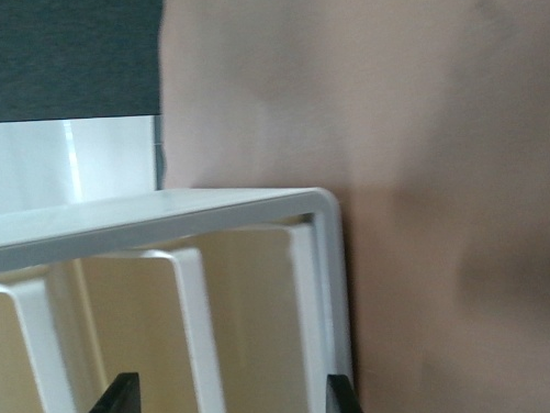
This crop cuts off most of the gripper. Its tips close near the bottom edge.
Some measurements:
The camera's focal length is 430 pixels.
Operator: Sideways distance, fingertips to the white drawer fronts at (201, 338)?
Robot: Left 17 mm
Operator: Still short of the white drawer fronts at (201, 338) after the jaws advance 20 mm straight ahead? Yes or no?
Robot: Yes
